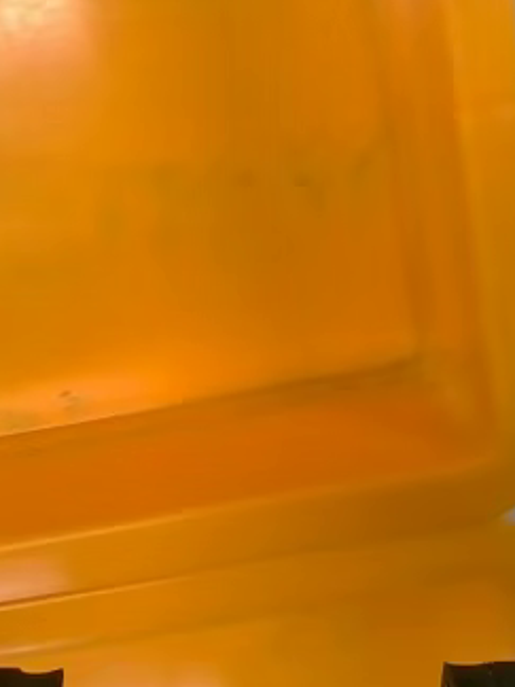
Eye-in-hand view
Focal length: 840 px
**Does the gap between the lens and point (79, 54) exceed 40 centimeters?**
No.

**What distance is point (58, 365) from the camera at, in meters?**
Maybe 0.251 meters.

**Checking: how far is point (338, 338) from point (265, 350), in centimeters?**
Just about 2.2 centimeters.

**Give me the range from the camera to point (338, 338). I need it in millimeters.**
The depth is 249 millimeters.

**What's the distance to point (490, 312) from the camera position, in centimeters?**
It's about 18.2 centimeters away.

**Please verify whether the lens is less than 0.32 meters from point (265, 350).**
Yes.

